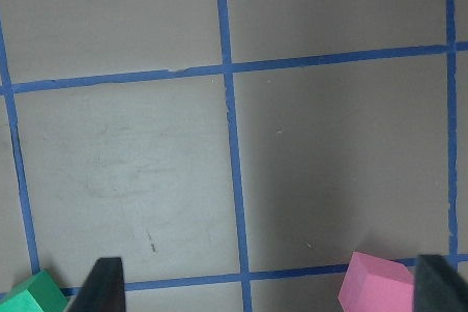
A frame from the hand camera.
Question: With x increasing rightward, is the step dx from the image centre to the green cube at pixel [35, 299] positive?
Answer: no

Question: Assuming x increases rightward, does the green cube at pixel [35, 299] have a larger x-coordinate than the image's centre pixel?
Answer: no

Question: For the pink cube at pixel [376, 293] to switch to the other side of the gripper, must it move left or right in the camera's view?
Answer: left

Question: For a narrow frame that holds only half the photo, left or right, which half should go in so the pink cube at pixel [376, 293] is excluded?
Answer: left

